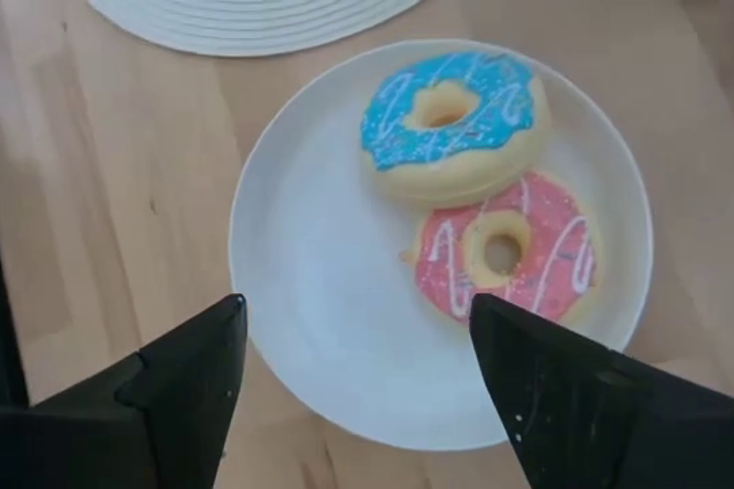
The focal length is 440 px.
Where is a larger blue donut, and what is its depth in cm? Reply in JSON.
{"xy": [495, 75], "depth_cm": 18.5}
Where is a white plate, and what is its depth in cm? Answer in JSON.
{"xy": [374, 360], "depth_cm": 22.7}
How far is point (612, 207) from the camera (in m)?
0.195
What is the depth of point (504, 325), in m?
0.093
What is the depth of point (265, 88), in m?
0.258
